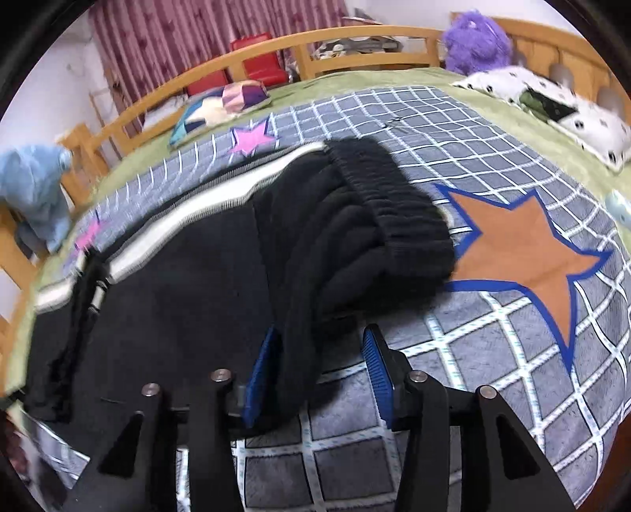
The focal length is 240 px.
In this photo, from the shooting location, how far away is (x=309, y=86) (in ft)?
2.355

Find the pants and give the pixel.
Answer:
(189, 276)

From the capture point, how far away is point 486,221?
0.171 metres

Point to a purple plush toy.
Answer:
(477,43)

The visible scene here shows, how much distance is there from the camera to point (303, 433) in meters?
0.109

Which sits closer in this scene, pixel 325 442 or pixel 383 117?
pixel 325 442

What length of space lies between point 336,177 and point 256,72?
2.184 metres

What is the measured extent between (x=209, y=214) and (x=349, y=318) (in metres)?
0.158

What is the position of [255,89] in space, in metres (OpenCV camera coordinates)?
(-0.214, -0.587, 0.625)

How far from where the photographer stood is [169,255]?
0.201 m

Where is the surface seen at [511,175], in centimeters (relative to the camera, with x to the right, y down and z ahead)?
(22.1, -10.7, 20.3)

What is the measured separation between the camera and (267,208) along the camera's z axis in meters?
0.172

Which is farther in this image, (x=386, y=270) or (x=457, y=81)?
(x=457, y=81)

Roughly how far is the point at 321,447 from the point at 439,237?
13.2 cm

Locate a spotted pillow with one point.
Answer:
[552, 110]

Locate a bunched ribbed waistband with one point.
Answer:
(391, 205)

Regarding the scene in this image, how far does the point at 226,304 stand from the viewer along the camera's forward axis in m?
0.158

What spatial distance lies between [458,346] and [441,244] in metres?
0.059

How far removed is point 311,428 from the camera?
0.110m

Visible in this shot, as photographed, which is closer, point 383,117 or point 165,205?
point 165,205

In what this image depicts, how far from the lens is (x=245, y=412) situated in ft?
0.208
